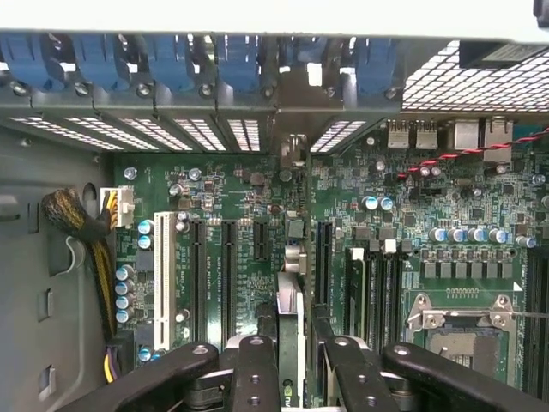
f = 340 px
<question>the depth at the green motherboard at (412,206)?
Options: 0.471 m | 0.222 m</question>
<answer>0.222 m</answer>
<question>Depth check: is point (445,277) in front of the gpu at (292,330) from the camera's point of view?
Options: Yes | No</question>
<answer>No</answer>
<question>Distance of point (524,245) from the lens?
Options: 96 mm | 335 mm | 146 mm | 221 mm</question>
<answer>221 mm</answer>
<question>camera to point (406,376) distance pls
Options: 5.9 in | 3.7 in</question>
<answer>3.7 in</answer>
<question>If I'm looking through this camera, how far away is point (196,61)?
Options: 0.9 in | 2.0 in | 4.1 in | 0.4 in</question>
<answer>4.1 in</answer>
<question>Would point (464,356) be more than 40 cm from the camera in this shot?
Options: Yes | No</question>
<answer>No</answer>
